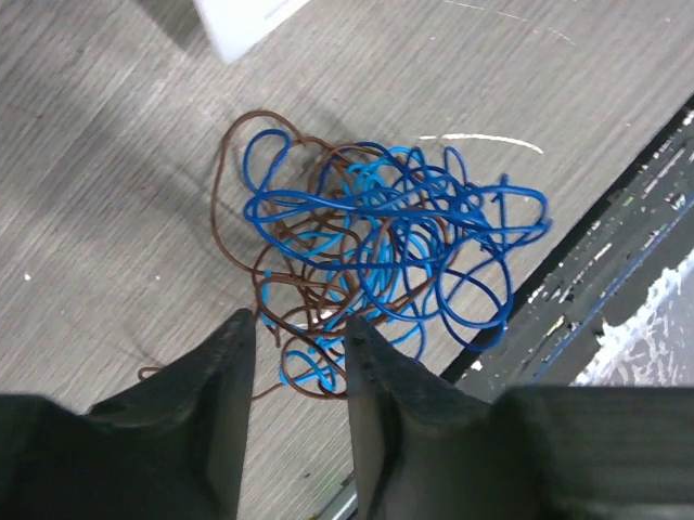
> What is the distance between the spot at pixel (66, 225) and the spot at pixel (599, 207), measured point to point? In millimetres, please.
roughly 290 mm
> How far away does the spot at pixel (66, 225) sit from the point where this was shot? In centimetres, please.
roughly 15.7 cm
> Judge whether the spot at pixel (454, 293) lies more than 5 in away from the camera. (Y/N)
Y
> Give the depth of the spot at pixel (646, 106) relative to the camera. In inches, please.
roughly 11.0 in
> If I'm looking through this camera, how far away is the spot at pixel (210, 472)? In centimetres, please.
roughly 8.1 cm
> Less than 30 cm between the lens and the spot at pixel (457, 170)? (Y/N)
Y
